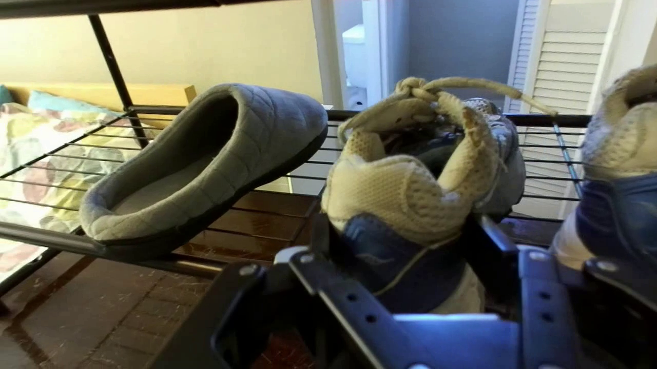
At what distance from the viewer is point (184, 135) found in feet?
1.036

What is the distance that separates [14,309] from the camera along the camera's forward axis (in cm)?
44.6

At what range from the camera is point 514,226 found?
483mm

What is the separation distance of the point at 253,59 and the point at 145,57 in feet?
1.323

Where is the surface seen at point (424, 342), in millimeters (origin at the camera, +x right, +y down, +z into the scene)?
(21, 35, 85)

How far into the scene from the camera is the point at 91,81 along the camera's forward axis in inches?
56.38

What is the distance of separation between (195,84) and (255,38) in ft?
0.944

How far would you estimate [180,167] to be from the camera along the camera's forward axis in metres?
0.319

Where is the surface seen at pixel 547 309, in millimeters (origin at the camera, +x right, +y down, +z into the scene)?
(51, 29, 89)

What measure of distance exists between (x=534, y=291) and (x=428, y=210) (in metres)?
0.050

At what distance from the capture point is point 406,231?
140mm

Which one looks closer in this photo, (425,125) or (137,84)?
(425,125)

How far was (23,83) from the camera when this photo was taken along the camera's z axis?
1489 mm

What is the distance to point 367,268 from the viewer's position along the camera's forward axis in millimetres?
142

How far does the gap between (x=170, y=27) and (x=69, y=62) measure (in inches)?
18.68

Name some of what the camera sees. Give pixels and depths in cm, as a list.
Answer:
- grey slipper [246,149]: 29.0 cm

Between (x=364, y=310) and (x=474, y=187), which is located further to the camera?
(x=474, y=187)

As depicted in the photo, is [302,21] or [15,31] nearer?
[302,21]
